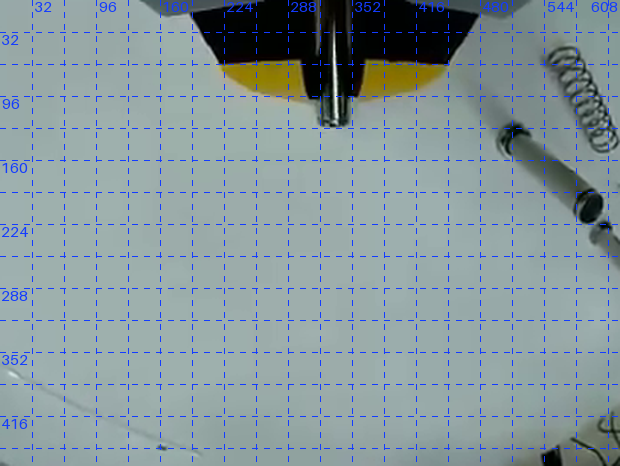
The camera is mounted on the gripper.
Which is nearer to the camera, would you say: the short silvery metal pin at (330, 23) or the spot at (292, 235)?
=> The short silvery metal pin at (330, 23)
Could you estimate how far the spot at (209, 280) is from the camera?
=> 18.2 centimeters
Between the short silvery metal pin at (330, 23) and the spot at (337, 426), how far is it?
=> 29.4 centimeters
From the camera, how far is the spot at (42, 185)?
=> 14.5 centimeters
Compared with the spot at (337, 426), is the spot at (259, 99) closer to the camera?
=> Yes
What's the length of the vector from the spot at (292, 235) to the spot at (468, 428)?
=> 28.9 centimeters
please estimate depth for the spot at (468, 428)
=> 30.6 centimeters
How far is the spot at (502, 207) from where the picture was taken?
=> 15.9 centimeters
